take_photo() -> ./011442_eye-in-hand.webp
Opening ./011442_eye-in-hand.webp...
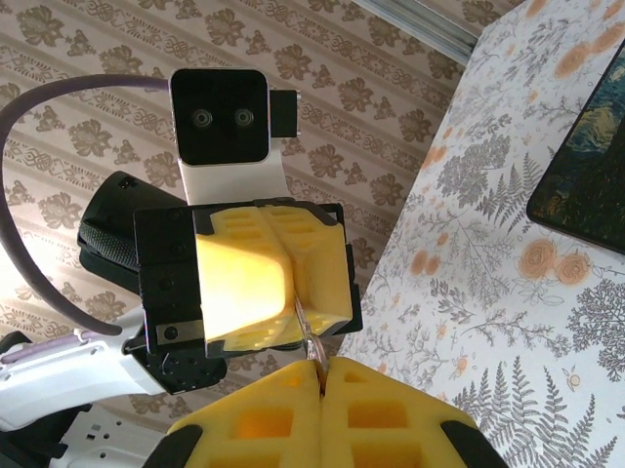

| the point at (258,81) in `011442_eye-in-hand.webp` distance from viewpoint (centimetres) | 17.1 |
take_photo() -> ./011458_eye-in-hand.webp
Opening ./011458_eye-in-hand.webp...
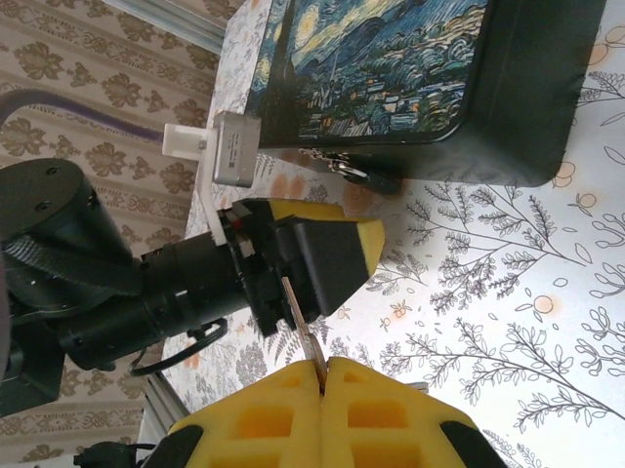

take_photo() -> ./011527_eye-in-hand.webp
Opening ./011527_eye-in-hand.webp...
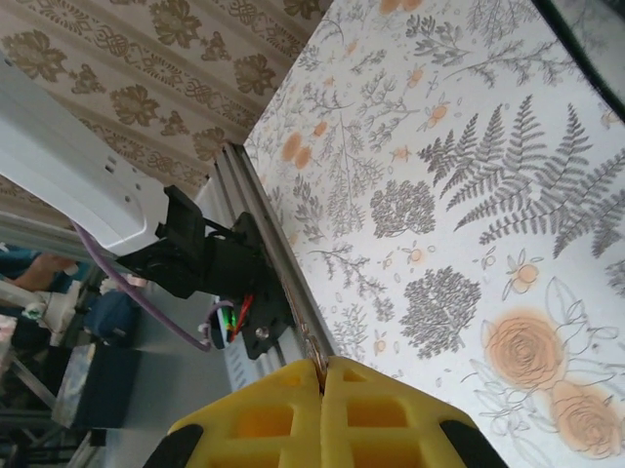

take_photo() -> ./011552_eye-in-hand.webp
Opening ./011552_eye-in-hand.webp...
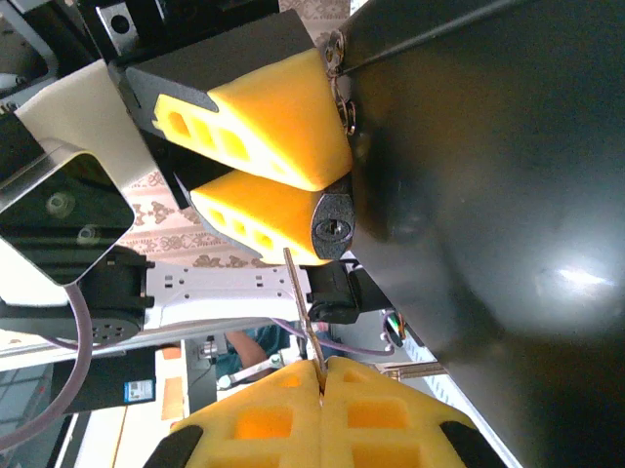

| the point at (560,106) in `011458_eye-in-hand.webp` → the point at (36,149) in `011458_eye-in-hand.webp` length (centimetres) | 79.1 |
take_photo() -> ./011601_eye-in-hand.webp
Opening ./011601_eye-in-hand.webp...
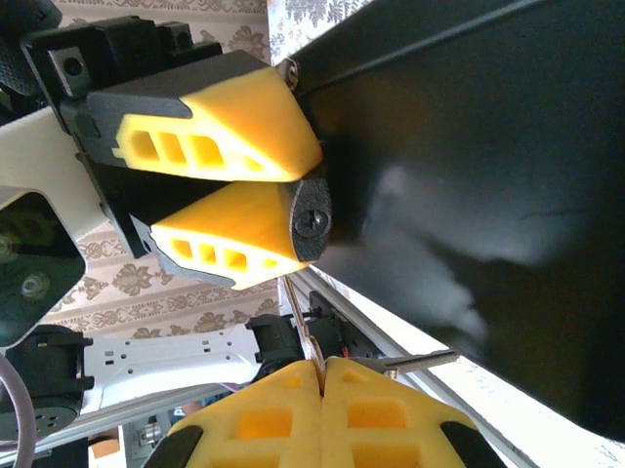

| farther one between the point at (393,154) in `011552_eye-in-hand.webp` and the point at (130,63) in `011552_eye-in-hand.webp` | point at (130,63) in `011552_eye-in-hand.webp` |
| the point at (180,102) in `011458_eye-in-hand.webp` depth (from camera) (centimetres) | 80.9 |
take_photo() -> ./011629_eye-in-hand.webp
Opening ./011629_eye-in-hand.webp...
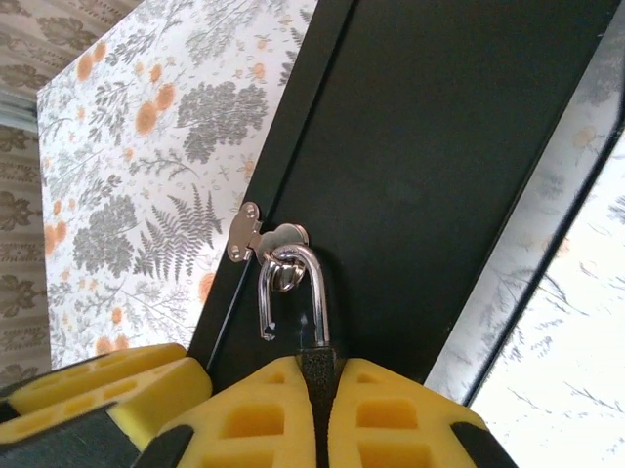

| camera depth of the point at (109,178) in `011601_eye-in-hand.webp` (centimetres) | 14.6 |
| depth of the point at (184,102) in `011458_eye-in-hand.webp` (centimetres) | 81.5 |
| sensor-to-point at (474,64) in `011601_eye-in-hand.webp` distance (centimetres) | 7.4 |
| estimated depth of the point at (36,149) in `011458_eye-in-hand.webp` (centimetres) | 67.1 |
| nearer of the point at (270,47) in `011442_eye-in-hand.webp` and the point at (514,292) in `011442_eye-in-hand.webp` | point at (514,292) in `011442_eye-in-hand.webp` |
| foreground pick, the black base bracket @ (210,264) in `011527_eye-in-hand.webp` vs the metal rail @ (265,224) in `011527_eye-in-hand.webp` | black base bracket |
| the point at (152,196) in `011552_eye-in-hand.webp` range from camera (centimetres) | 74.4 |
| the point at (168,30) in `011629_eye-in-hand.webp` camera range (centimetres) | 45.2 |
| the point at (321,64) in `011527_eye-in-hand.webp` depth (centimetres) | 49.9 |
